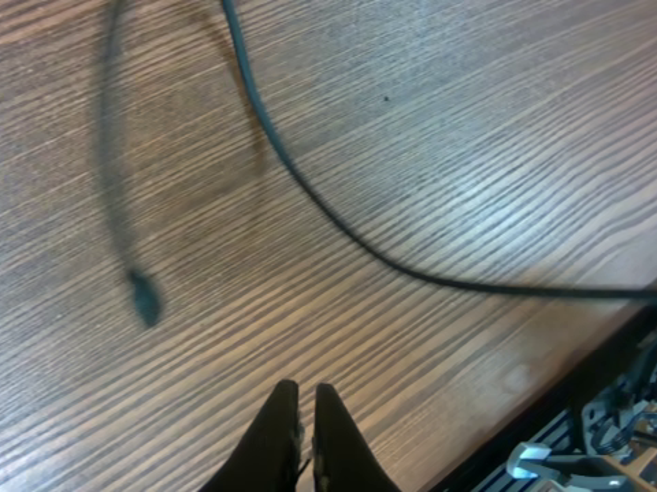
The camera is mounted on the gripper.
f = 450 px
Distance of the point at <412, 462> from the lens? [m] Looks like 0.308 m.
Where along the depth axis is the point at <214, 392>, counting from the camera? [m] The depth is 0.216 m.
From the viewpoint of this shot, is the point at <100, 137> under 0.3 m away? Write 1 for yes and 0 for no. 1
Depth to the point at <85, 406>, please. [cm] I'd estimate 18.8 cm.
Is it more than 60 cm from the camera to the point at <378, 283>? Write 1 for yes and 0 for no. 0
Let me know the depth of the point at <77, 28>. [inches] 5.8 in, roughly.
